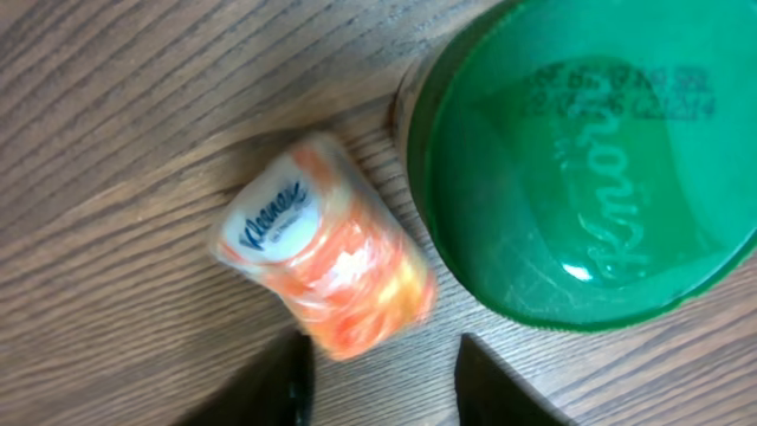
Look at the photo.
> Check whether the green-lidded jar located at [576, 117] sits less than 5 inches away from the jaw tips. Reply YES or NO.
YES
